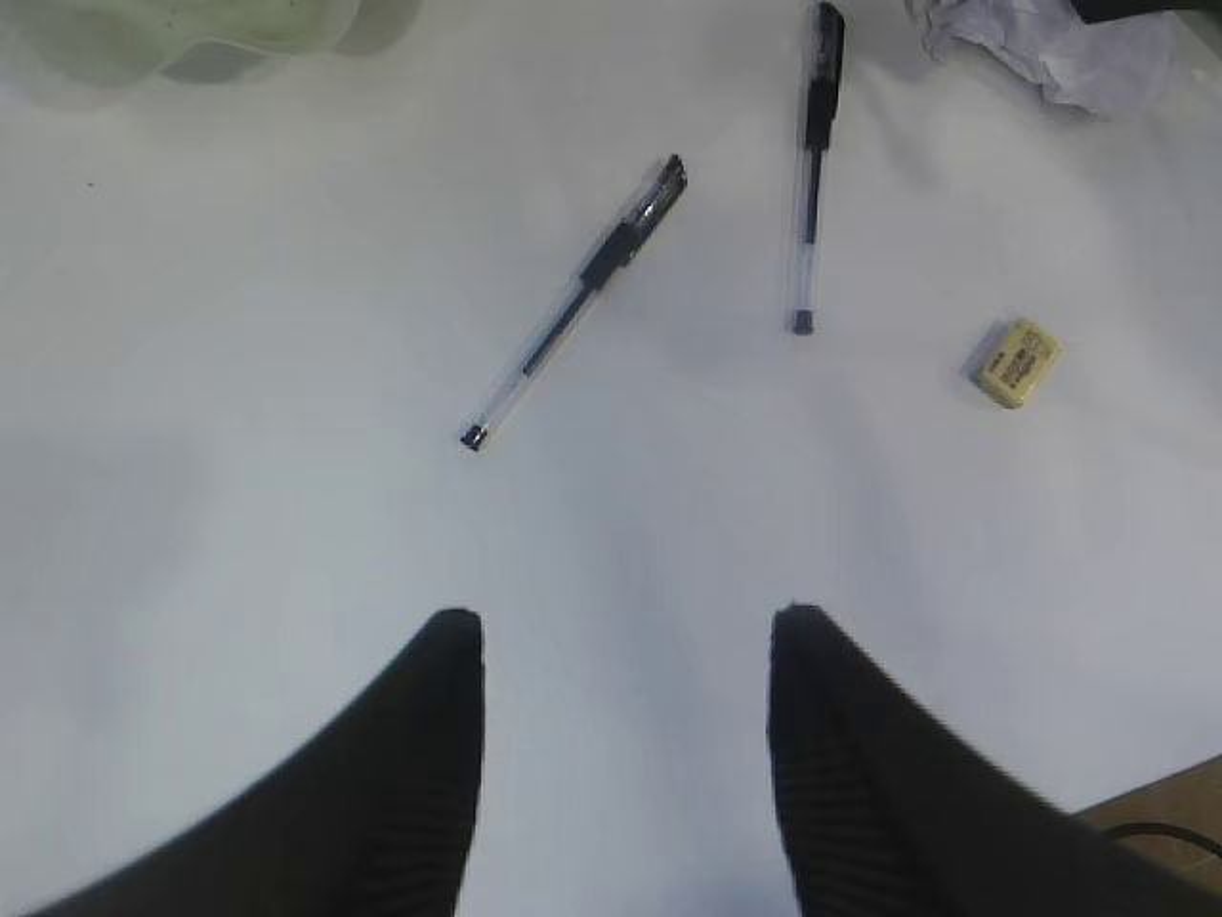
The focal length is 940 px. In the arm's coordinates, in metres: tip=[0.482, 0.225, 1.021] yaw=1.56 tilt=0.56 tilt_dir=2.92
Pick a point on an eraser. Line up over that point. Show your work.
Eraser: at (1016, 362)
Where the gripper would land: (538, 620)
Gap right in the picture ≈ 0.197 m
Gap up in the picture ≈ 0.107 m
Picture right, in the arm's axes = (cos(yaw), sin(yaw)) = (cos(1.56), sin(1.56)) = (0.011, 1.000)
Picture up, in the arm's axes = (-sin(yaw), cos(yaw)) = (-1.000, 0.011)
Move = gap right × picture right + gap up × picture up = 0.197 × (0.011, 1.000) + 0.107 × (-1.000, 0.011) = (-0.105, 0.198) m
Goal = tip + move = (0.482, 0.225) + (-0.105, 0.198) = (0.377, 0.423) m
Length of the move = √((-0.105)² + 0.198²) = 0.224 m
Lined up already (within 0.02 m)? 0.224 ≥ 0.02, so no
